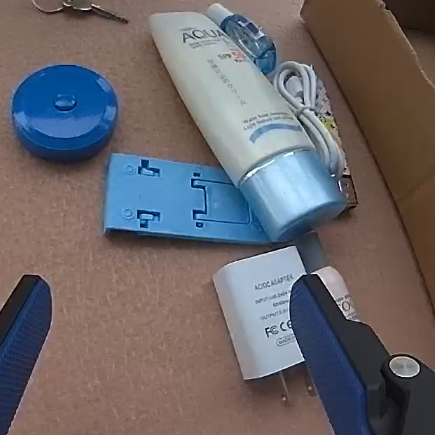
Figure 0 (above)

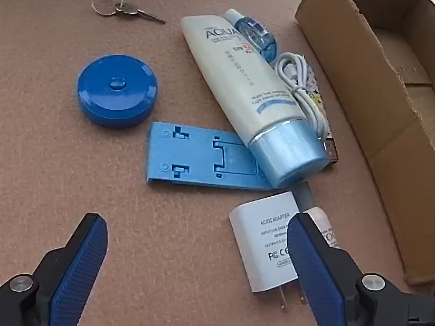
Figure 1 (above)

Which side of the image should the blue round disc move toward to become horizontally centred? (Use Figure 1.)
Right.
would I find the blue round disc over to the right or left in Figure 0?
Left.
